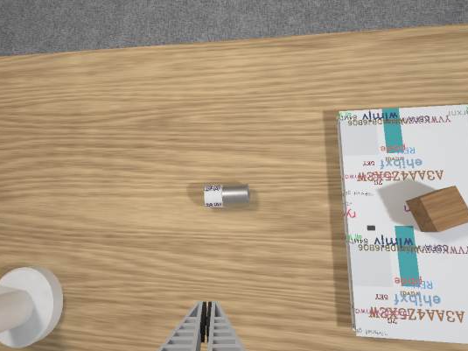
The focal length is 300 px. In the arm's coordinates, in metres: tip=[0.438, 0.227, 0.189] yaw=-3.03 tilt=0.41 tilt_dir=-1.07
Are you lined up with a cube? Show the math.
Cube: pixel (440, 210)
Going straight down, the gripper lands at: (250, 258)
Error right in the picture ≈ 0.179 m
Error up in the picture ≈ 0.048 m
Picture right, in the arm's axes = (cos(yaw), sin(yaw)) = (cos(-3.03), sin(-3.03)) = (-0.994, -0.111)
Picture up, in the arm's axes = (-sin(yaw), cos(yaw)) = (0.111, -0.994)
Move = error right × picture right + error up × picture up = 0.179 × (-0.994, -0.111) + 0.048 × (0.111, -0.994) = (-0.173, -0.068) m
Target = tip + move = (0.438, 0.227) + (-0.173, -0.068) = (0.265, 0.159) m
Length of the move = √((-0.173)² + (-0.068)²) = 0.186 m
Lined up (within 0.02 m)? 0.186 ≥ 0.02, so no
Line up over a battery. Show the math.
Battery: pixel (227, 195)
Going straight down, the gripper lands at: (250, 258)
Error right in the picture ≈ -0.022 m
Error up in the picture ≈ 0.069 m
Picture right, in the arm's axes = (cos(yaw), sin(yaw)) = (cos(-3.03), sin(-3.03)) = (-0.994, -0.111)
Picture up, in the arm's axes = (-sin(yaw), cos(yaw)) = (0.111, -0.994)
Move = error right × picture right + error up × picture up = -0.022 × (-0.994, -0.111) + 0.069 × (0.111, -0.994) = (0.030, -0.066) m
Target = tip + move = (0.438, 0.227) + (0.030, -0.066) = (0.468, 0.161) m
Length of the move = √(0.030² + (-0.066)²) = 0.072 m
Already lined up (within 0.02 m)? 0.072 ≥ 0.02, so no
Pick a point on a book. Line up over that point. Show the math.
Book: pixel (388, 238)
Going straight down, the gripper lands at: (250, 258)
Error right in the picture ≈ 0.143 m
Error up in the picture ≈ 0.022 m
Picture right, in the arm's axes = (cos(yaw), sin(yaw)) = (cos(-3.03), sin(-3.03)) = (-0.994, -0.111)
Picture up, in the arm's axes = (-sin(yaw), cos(yaw)) = (0.111, -0.994)
Move = error right × picture right + error up × picture up = 0.143 × (-0.994, -0.111) + 0.022 × (0.111, -0.994) = (-0.140, -0.038) m
Target = tip + move = (0.438, 0.227) + (-0.140, -0.038) = (0.298, 0.189) m
Length of the move = √((-0.140)² + (-0.038)²) = 0.145 m
Already lined up (within 0.02 m)? 0.145 ≥ 0.02, so no
